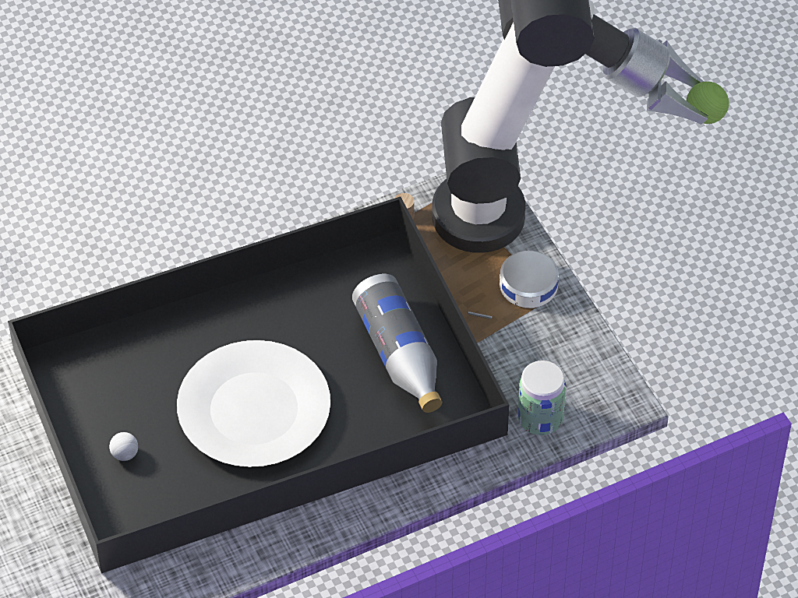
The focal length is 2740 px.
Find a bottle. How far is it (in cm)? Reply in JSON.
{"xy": [398, 338], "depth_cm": 386.5}
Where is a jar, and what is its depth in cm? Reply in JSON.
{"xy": [542, 398], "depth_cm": 377.8}
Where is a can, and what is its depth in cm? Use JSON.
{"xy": [529, 279], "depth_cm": 397.3}
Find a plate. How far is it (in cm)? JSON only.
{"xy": [253, 403], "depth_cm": 387.8}
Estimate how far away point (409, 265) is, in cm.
402.8
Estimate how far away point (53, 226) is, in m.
5.199
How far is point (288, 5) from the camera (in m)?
5.536
